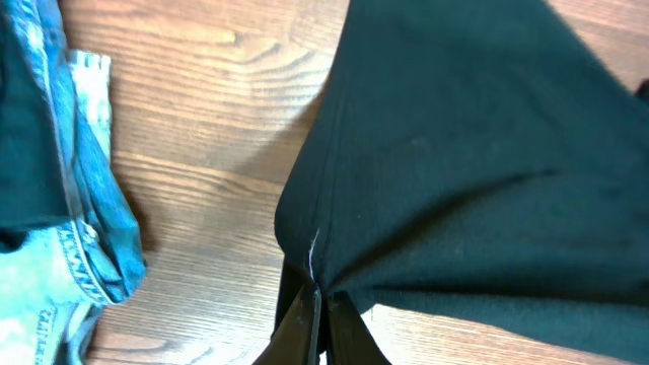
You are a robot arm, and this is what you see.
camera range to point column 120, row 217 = 0.255 m
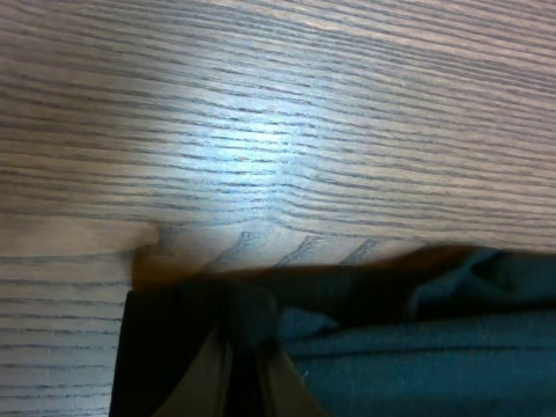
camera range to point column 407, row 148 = 0.183 m
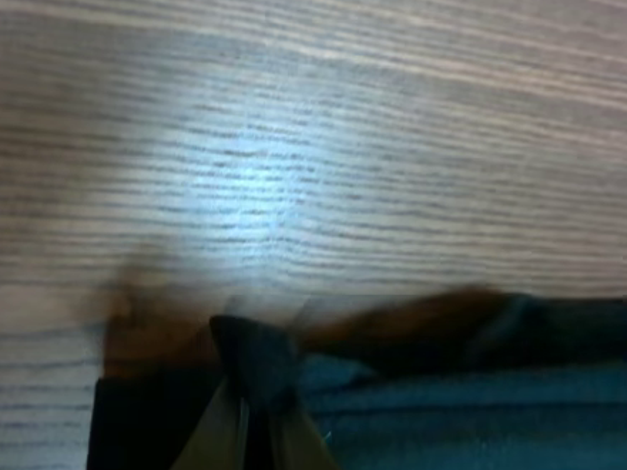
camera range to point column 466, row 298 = 0.206 m
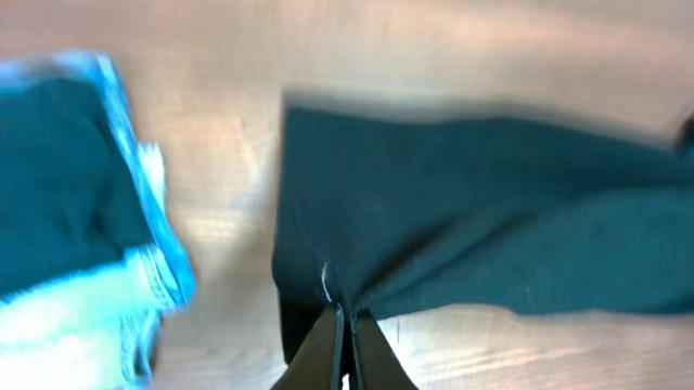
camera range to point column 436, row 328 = 0.459 m
